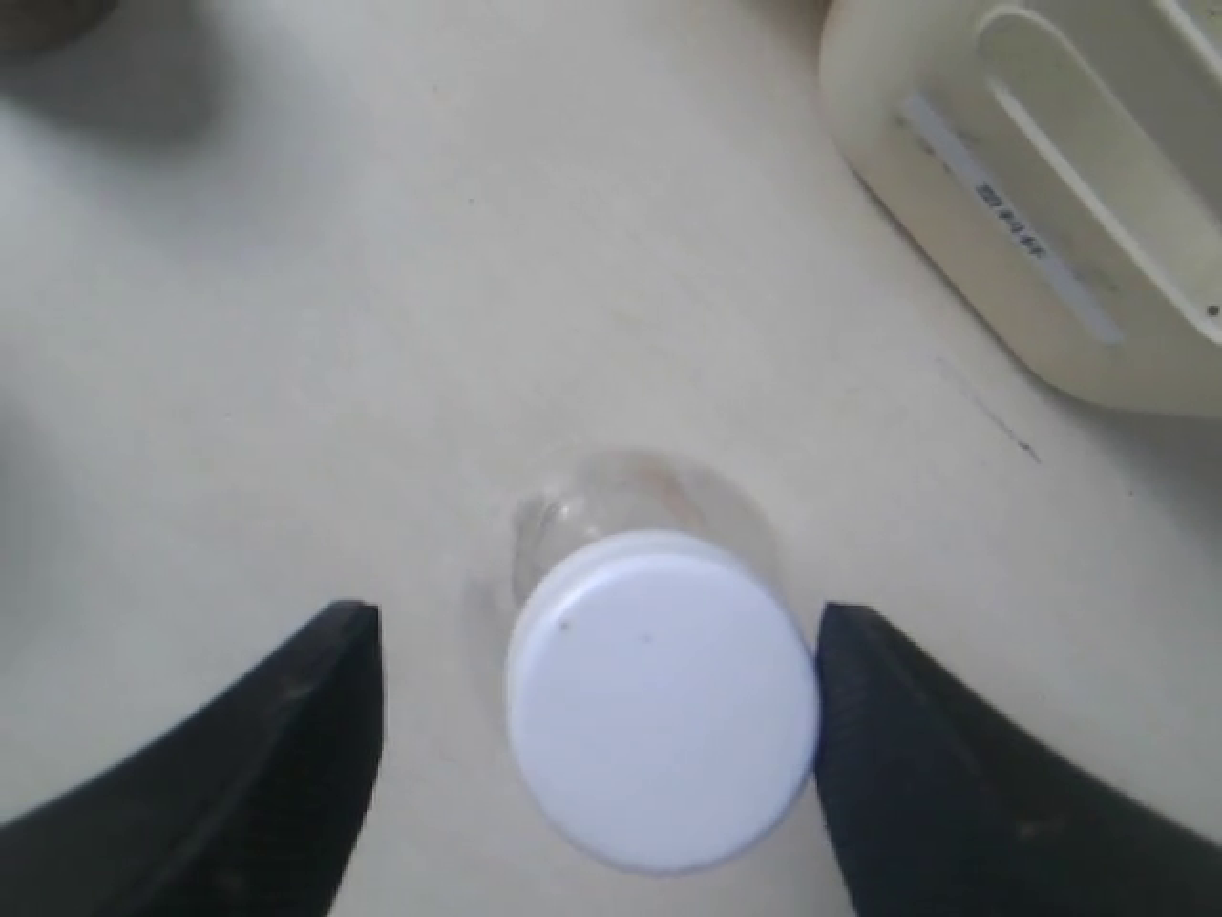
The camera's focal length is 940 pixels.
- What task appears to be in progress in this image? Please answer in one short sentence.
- The gripper appears to be positioned to grasp an item standing between its fingers.
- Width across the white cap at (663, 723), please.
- 38 millimeters
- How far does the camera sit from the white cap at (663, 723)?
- 114 millimeters
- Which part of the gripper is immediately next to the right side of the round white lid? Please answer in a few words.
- The right dark finger.
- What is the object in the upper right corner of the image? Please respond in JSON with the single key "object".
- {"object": "beige plastic container with a label strip"}
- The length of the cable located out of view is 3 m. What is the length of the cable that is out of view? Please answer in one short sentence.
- The cable that is out of view is 3 m long.
